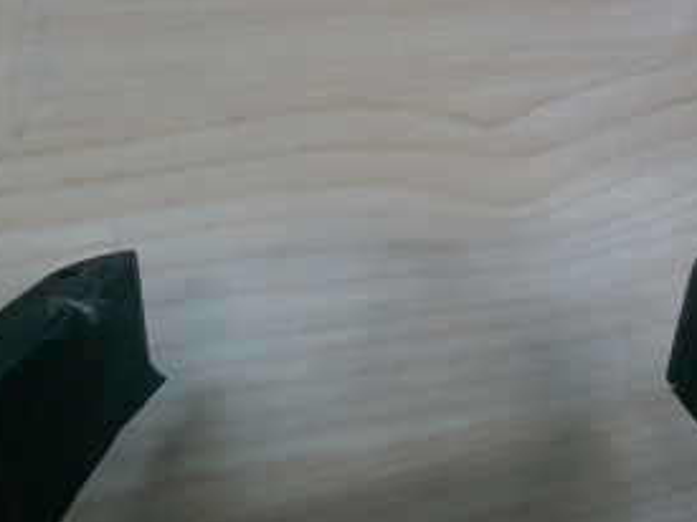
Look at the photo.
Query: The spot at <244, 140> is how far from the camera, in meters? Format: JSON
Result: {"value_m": 0.140}
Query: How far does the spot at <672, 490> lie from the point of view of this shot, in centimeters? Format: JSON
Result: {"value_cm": 10.0}
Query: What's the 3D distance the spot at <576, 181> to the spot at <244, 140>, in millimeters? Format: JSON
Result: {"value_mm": 84}
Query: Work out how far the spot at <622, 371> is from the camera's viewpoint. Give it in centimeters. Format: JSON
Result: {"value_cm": 11.2}
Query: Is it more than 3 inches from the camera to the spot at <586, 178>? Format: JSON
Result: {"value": true}
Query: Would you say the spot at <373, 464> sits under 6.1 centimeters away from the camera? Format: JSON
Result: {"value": false}
